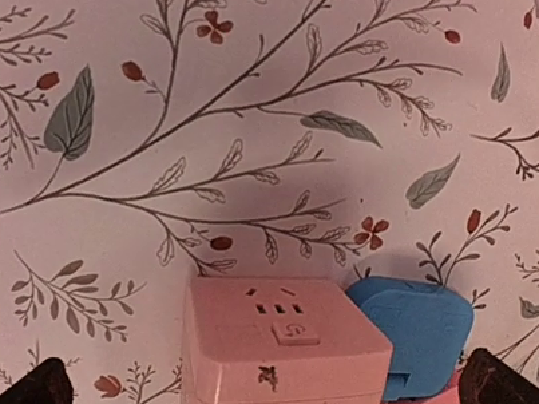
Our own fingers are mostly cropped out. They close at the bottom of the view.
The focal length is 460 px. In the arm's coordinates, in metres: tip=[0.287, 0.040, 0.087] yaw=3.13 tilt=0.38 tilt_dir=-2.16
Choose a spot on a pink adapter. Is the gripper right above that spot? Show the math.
Pink adapter: at (286, 364)
Where the gripper would land: (220, 269)
Gap right in the picture ≈ 0.010 m
Gap up in the picture ≈ -0.009 m
Picture right, in the arm's axes = (cos(yaw), sin(yaw)) = (cos(3.13), sin(3.13)) = (-1.000, 0.012)
Picture up, in the arm's axes = (-sin(yaw), cos(yaw)) = (-0.012, -1.000)
Move = gap right × picture right + gap up × picture up = 0.010 × (-1.000, 0.012) + (-0.009) × (-0.012, -1.000) = (-0.010, 0.009) m
Target = tip + move = (0.287, 0.040) + (-0.010, 0.009) = (0.277, 0.049) m
Distance to move = √((-0.010)² + 0.009²) = 0.013 m
Lined up (within 0.02 m)? 0.013 < 0.02, so yes
